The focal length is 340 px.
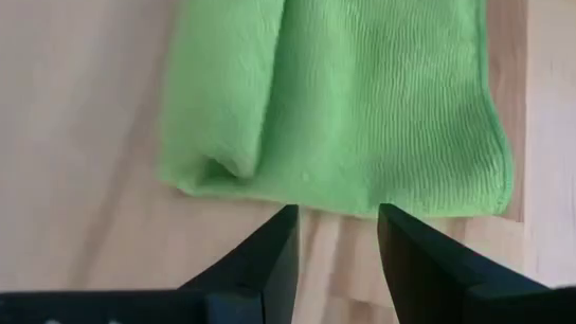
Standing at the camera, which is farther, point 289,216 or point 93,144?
point 93,144

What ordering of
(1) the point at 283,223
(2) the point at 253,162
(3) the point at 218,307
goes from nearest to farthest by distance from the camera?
(3) the point at 218,307
(1) the point at 283,223
(2) the point at 253,162

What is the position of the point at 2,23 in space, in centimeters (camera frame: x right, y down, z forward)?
(-12.3, -6.0, 15.3)

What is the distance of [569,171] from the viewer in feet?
0.543

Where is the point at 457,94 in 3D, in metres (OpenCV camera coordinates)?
(0.085, -0.034, 0.167)

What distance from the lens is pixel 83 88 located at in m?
0.149

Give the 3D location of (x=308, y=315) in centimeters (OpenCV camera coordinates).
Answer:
(0.8, 5.9, 13.3)

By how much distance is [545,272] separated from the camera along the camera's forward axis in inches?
5.87

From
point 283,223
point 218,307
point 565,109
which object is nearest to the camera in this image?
point 218,307

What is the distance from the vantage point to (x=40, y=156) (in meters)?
0.139

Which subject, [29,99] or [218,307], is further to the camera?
[29,99]

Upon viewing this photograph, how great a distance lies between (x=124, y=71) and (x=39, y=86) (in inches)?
1.32

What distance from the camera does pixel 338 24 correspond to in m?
0.167

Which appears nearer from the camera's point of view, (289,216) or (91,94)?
(289,216)

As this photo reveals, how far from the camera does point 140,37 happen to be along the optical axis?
0.159 m

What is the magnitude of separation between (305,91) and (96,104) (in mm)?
90

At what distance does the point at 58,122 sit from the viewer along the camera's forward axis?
144 mm

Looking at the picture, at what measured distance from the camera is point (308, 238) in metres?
0.141

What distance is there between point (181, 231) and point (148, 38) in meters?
0.090

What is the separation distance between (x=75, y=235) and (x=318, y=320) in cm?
9.8

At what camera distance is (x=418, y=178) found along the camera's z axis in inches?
6.03

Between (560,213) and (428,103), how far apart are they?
0.083 m

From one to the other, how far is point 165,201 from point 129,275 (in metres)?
0.030
